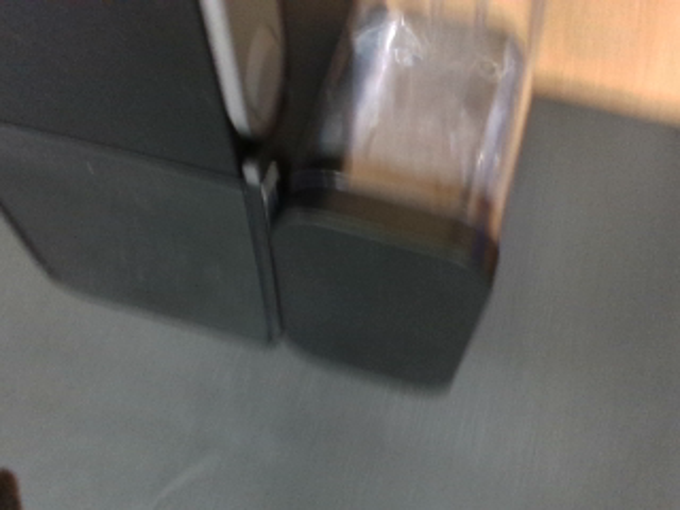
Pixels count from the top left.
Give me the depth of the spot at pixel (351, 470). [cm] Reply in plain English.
The spot at pixel (351, 470) sits 36.8 cm from the camera.
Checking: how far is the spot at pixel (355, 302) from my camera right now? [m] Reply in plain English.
The spot at pixel (355, 302) has a depth from the camera of 0.242 m.
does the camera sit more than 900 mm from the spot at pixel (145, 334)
No.
